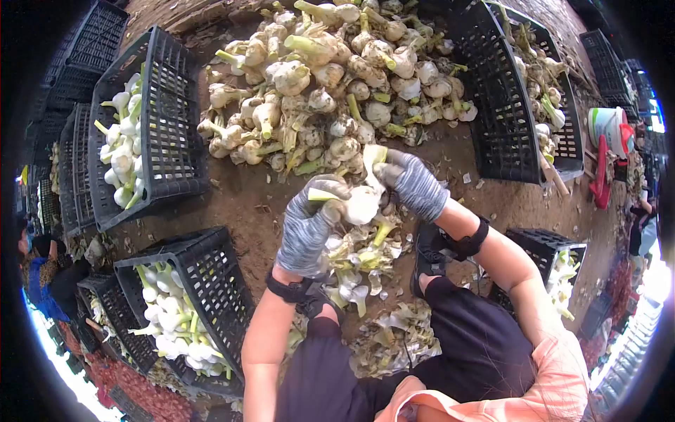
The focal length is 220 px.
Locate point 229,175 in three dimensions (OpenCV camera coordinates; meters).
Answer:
(-0.295, -0.099, 0.489)

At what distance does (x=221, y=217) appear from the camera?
51.1 centimetres

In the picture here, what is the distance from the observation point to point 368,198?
0.253m

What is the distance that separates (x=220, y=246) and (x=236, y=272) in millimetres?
90

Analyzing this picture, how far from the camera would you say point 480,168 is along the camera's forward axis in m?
0.505

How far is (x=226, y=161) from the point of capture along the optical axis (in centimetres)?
47.9

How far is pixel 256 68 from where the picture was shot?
0.391 metres

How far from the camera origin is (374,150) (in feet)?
0.954

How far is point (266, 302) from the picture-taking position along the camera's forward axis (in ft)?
0.941

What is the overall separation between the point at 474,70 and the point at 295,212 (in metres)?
0.555

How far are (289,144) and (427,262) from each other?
0.406 meters

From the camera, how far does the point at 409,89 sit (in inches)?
14.82

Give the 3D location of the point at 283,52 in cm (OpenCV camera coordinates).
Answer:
(-14.2, -37.2, 37.7)

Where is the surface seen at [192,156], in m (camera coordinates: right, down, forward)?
(-0.387, -0.148, 0.436)

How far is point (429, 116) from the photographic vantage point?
43.7 cm

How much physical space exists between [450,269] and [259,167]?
1.995ft
